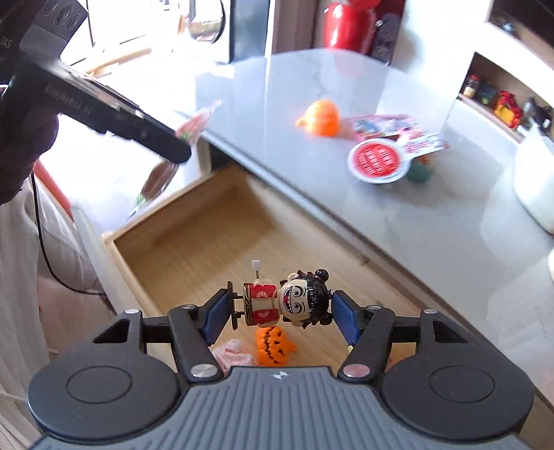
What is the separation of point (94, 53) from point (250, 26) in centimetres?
197.8

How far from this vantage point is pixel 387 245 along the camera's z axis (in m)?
0.19

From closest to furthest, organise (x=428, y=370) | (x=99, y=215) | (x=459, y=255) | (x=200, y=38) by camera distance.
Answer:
(x=428, y=370), (x=459, y=255), (x=99, y=215), (x=200, y=38)

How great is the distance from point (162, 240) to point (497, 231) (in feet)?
1.48

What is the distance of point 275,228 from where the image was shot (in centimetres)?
39.5

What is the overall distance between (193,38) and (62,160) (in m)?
1.49

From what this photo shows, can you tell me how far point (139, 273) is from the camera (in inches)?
13.16

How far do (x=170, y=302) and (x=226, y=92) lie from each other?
0.31 metres

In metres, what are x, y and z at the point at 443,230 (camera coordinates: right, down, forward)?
(0.150, -0.003, 0.204)

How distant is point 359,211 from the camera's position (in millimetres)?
207

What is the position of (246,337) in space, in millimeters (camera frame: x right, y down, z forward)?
(-39, 124, 291)

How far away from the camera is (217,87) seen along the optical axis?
343 millimetres

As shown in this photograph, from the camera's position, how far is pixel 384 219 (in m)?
0.20

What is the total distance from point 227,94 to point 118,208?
611 millimetres

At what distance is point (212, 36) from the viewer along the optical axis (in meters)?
1.48

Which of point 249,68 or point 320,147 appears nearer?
point 320,147

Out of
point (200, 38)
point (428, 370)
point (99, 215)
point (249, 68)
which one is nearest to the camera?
point (428, 370)

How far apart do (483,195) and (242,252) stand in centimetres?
33.8

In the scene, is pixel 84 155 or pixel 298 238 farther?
pixel 84 155

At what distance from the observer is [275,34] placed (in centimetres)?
115.1

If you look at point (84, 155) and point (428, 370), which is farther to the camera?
point (84, 155)

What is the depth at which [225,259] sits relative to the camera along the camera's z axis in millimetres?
363

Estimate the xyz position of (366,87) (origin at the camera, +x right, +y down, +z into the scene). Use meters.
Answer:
(0.156, -0.262, 0.395)
